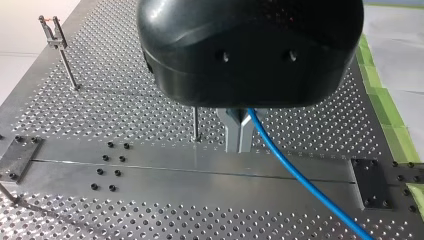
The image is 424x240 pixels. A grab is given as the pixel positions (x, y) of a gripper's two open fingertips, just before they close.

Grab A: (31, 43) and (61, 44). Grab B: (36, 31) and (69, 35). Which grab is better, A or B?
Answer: B

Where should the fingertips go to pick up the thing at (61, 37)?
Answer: [[38, 33], [68, 34]]

